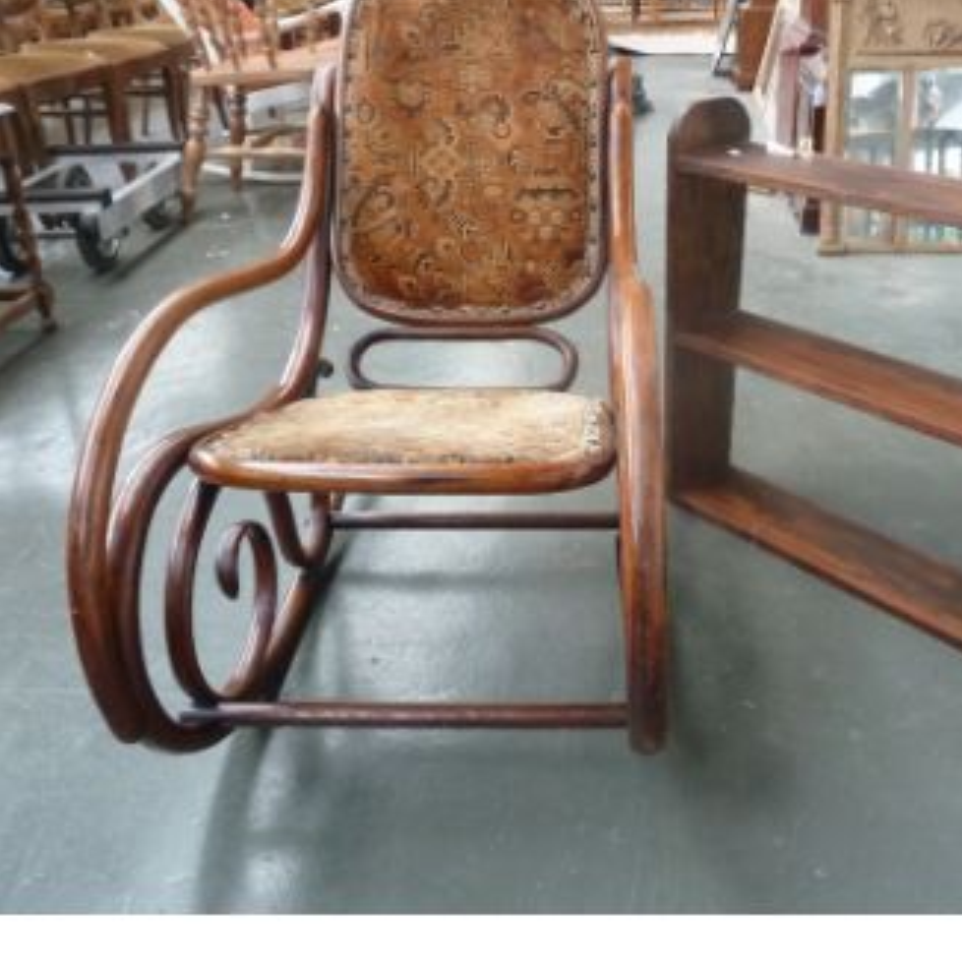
What is the distance between the camera and the padded seat cushion at pixel (417, 444)? Answer in m. Just the number. -> 1.49
Is the spot at pixel (768, 450) nearer to the point the photo was taken from than the spot at pixel (842, 715)? -> No.
Please give distance of the spot at pixel (768, 450) from the shelf board at pixel (922, 199). Answer in m. Just the number. -> 0.70
